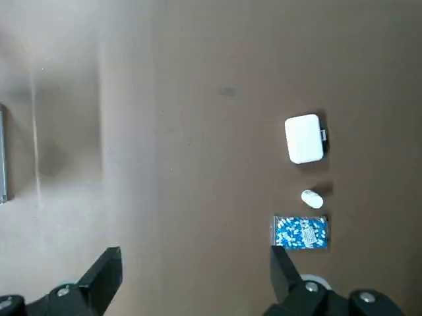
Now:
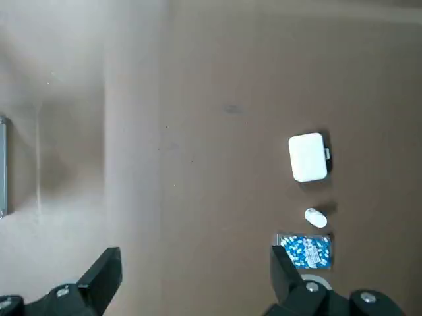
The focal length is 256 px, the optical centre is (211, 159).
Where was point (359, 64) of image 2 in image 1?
[355, 43]
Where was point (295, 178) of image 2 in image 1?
[291, 159]
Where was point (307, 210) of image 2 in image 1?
[304, 192]
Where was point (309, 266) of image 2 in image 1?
[306, 246]
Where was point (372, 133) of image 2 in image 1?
[369, 113]
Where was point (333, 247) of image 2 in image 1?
[330, 227]
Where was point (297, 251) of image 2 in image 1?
[293, 232]
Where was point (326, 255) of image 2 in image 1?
[323, 236]
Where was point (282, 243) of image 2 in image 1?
[279, 225]
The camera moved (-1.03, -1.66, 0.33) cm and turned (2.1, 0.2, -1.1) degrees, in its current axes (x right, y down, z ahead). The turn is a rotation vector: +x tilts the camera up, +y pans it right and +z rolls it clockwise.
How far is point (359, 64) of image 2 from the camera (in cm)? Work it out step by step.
Match in image 1: (355, 43)
Lens distortion: small
Without the rotation = (355, 43) rotated by (-2.1, -0.2, 1.1) degrees = (354, 57)
Parallax in y = 57 - 64 = -7 px, too small to triangulate
Depth: about 60.4 cm
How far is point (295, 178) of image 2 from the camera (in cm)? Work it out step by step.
Match in image 1: (291, 159)
Lens distortion: small
Without the rotation = (291, 159) rotated by (-2.1, -0.2, 1.1) degrees = (290, 170)
Parallax in y = 170 - 178 = -8 px, too small to triangulate
Depth: about 60.6 cm
